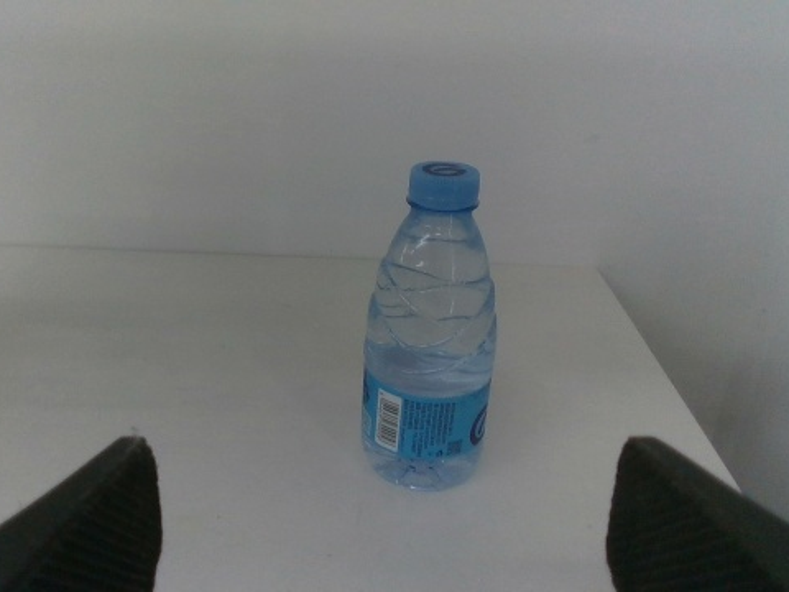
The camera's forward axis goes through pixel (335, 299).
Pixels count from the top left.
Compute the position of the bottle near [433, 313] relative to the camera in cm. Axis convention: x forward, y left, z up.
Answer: 34.5, -4.5, -0.6
